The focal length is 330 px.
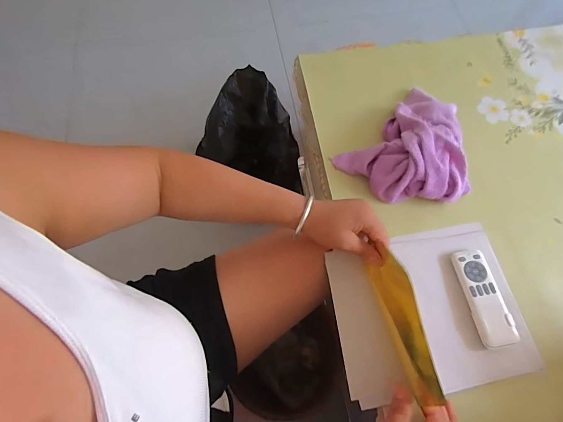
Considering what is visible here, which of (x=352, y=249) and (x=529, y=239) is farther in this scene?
(x=529, y=239)

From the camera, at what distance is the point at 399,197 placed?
0.499 m

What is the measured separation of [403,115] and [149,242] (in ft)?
2.426

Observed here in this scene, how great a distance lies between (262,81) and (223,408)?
84.3 cm

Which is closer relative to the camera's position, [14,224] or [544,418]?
[14,224]

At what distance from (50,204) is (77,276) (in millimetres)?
64

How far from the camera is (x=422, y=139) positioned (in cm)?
46.9

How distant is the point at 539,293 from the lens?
45.4 cm

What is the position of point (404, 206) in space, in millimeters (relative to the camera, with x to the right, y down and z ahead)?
(191, -7, 503)

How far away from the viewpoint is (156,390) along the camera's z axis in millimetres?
272

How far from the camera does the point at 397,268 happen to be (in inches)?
16.23

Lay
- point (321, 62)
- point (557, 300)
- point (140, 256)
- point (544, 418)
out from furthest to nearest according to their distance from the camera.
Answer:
point (140, 256)
point (321, 62)
point (557, 300)
point (544, 418)

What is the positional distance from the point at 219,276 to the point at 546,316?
46.2 centimetres

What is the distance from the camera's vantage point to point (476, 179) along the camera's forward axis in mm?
519

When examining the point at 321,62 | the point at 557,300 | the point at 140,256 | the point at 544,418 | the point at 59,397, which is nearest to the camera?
the point at 59,397

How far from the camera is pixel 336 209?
1.359ft

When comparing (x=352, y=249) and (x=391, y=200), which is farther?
(x=391, y=200)

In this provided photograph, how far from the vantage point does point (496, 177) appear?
52.3 centimetres

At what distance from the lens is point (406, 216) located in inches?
19.57

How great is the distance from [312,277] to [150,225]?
2.008 feet

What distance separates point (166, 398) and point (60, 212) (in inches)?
6.97

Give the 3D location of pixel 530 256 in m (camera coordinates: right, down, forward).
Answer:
(0.369, 0.067, 0.477)

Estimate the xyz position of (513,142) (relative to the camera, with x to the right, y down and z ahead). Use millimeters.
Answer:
(397, -117, 552)
